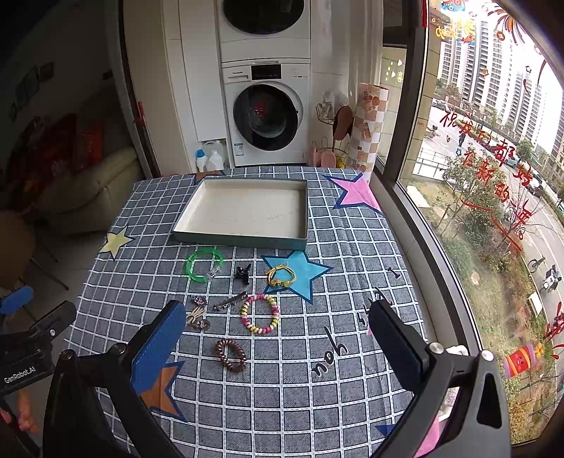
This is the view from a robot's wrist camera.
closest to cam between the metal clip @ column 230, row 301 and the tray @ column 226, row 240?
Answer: The metal clip, it seems.
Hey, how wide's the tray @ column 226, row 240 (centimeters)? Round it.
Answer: That'd be about 30 cm.
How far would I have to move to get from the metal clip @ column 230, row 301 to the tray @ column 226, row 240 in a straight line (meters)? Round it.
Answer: Around 0.13 m, point to point.
